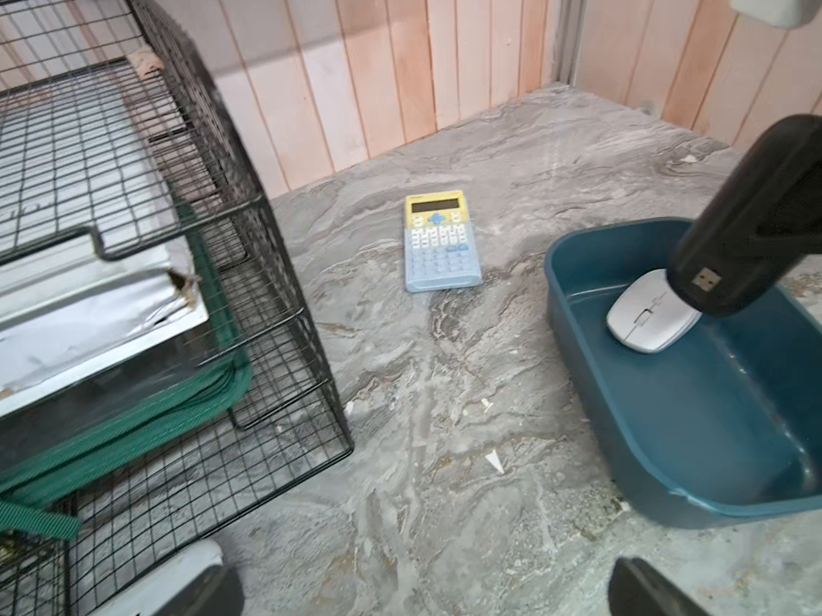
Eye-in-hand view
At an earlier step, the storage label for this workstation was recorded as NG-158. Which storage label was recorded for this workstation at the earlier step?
NG-158
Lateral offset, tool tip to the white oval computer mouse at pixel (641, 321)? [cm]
Right by 18.8 centimetres.
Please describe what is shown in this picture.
A marbled grey surface holds a black wire rack with papers and a green-edged item, a yellow and blue calculator, and a teal bin containing a white computer mouse, with wood-panelled walls behind.
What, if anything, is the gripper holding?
Nothing
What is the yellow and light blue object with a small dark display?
A calculator
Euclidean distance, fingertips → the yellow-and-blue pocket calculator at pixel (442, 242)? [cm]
38.5 centimetres.
